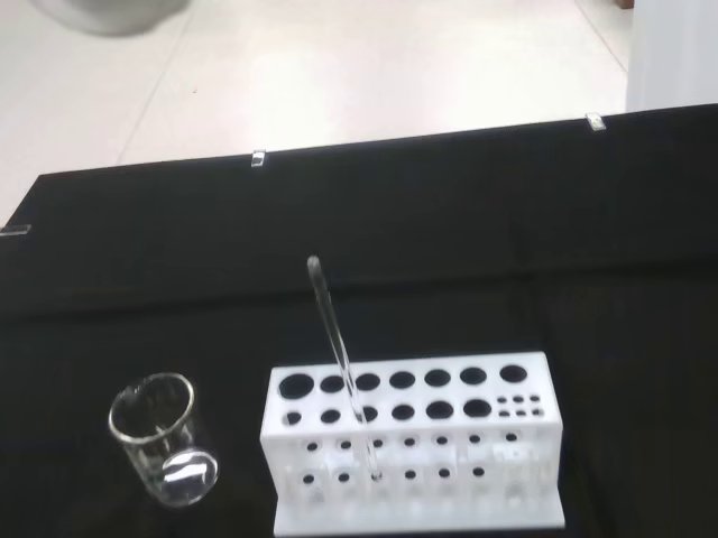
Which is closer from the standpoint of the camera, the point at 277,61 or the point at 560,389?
the point at 560,389

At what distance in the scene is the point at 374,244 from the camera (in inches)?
33.07

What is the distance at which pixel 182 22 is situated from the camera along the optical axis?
3.798 metres

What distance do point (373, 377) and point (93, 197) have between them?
2.000ft

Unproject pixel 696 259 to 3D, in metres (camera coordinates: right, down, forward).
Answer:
(0.367, -0.011, 0.760)

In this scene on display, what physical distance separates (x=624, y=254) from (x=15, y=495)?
663 mm

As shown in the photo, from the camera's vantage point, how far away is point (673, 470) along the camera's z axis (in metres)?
0.566

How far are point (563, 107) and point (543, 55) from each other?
0.483 metres

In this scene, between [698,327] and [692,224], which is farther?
[692,224]

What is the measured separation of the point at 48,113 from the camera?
3.027m

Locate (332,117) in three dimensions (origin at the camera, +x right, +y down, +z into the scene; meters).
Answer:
(-0.120, -0.619, 2.769)

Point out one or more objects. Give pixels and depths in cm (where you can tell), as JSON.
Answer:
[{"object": "white rack", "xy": [411, 444], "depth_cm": 54.9}, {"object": "small beaker", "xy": [162, 439]}, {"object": "glass rod", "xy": [341, 355]}]

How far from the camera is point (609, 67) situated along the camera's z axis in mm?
2856

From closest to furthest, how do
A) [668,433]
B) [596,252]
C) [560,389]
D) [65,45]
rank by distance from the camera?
1. [668,433]
2. [560,389]
3. [596,252]
4. [65,45]

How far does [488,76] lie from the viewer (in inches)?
114.40

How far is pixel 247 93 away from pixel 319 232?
2303 millimetres

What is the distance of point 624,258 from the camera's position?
2.534 feet

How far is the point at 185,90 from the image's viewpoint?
3109 mm
